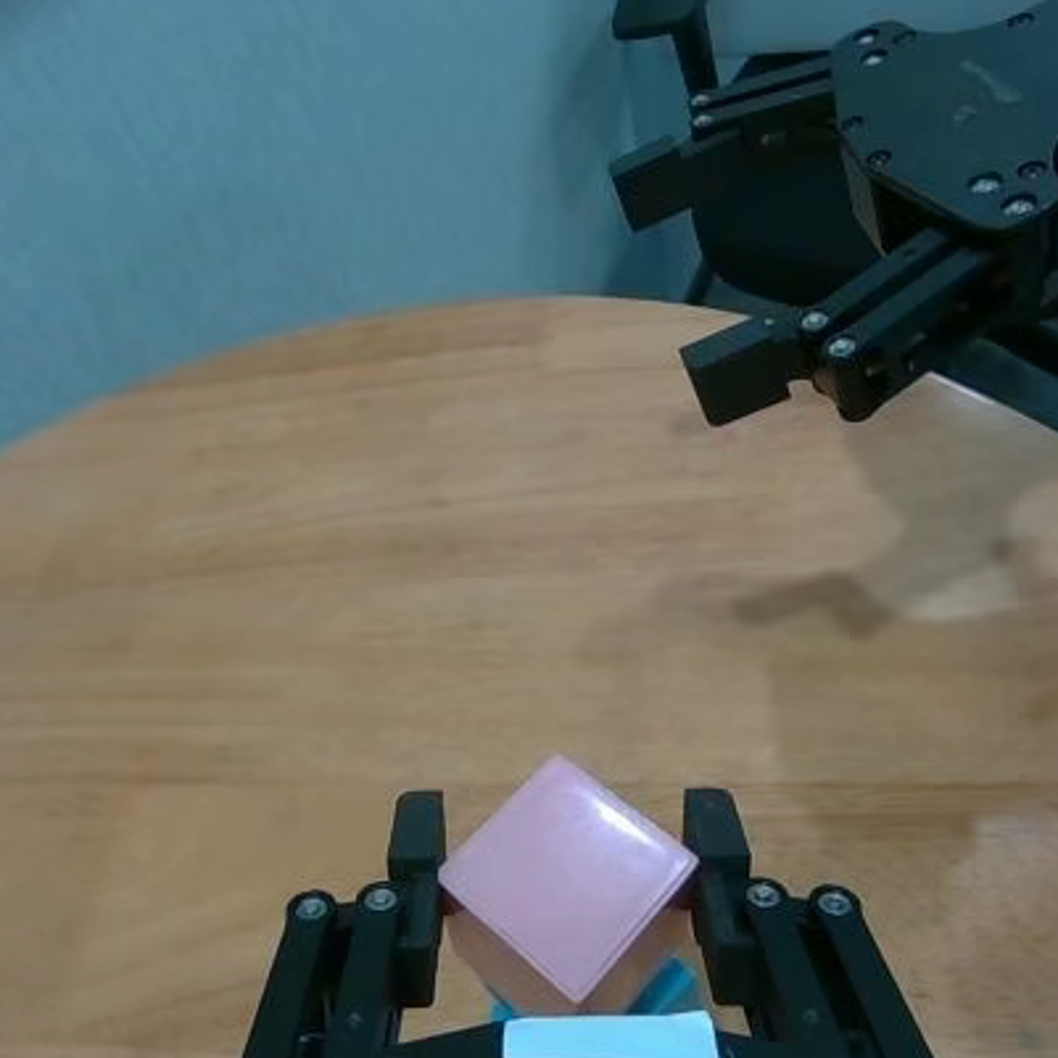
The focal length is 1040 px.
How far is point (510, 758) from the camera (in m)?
0.295
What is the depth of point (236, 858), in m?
0.295
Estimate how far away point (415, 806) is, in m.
0.169
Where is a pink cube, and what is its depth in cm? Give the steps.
Position in the image: (568, 879)
Endpoints: (492, 991), (637, 809)
Size in the image = √((637 - 492)² + (991 - 809)²) = 233 px
Actual size ≈ 3.8 cm
Distance = focal length × actual size / size in the image = 1040 × 3.8 / 233 = 17.0 cm
